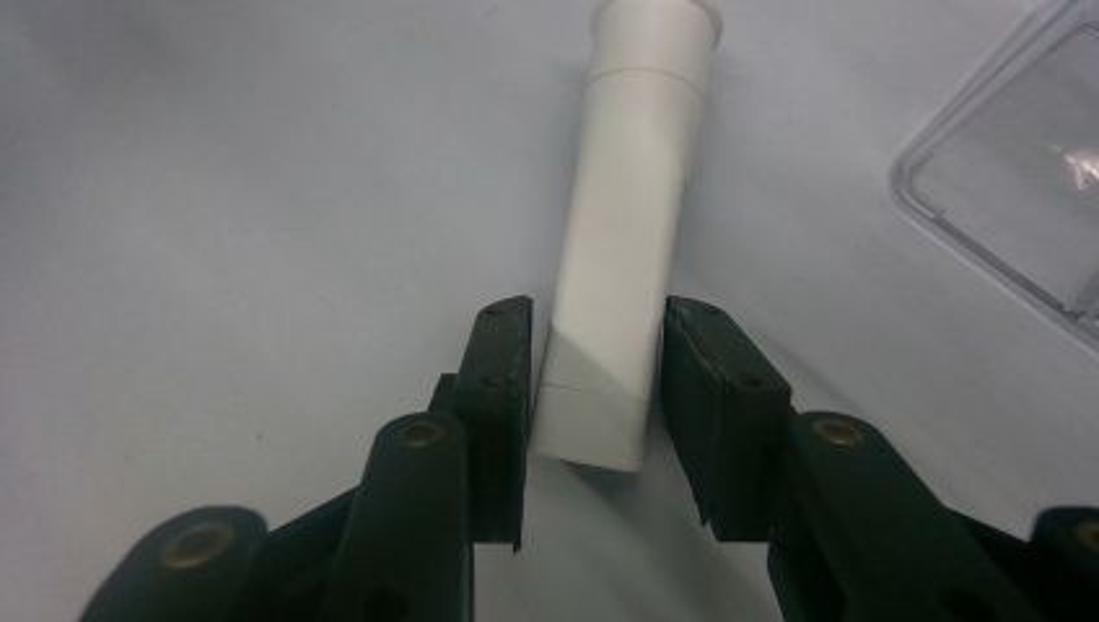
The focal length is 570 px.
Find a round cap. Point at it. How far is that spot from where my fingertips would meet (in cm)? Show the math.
Where the fingertips would meet: pixel (593, 343), depth ≈ 11.2 cm
Round cap: pixel (654, 42), depth ≈ 10.1 cm
Ahead = object depth - fingertip depth = 10.1 - 11.2 = -1.1 cm
Right of the fingertips ≈ 1.0 cm
Down from the fingertips ≈ -5.4 cm
Distance = √(ahead² + right² + down²) = √((-1.1)² + 1.0² + (-5.4)²) = 5.6 cm
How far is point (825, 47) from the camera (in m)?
0.12
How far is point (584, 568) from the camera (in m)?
0.11
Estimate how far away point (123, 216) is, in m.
0.13
